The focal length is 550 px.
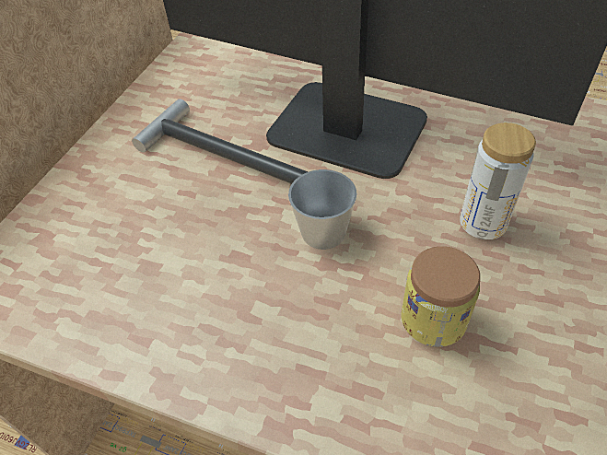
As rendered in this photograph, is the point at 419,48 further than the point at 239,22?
No

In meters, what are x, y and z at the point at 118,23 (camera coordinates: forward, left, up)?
(0.968, 0.326, 0.359)

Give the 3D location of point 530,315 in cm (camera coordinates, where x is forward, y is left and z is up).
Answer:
(63.9, -26.5, -10.3)

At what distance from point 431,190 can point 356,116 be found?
0.153 metres

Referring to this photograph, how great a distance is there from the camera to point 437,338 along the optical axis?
1.963 ft

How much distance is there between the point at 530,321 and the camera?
24.96 inches

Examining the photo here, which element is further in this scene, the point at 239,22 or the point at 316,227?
the point at 239,22

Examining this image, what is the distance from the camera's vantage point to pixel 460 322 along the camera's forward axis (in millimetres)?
579

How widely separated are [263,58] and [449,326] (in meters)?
0.638

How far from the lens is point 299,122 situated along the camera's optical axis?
0.868 metres

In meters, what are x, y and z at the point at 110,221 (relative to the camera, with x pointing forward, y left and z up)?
(0.765, 0.269, 0.008)

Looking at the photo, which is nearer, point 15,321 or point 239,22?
point 15,321

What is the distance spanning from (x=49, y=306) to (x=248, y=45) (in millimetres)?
464

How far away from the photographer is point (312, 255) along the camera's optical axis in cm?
71.0

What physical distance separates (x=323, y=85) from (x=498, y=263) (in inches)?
13.58

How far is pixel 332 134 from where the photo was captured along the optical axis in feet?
2.780

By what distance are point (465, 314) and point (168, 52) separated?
754 millimetres

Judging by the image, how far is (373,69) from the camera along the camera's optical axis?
2.497 feet

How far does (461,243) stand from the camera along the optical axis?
0.712 metres

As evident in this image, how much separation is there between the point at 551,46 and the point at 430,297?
12.96 inches

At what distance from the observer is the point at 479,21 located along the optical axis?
646 mm
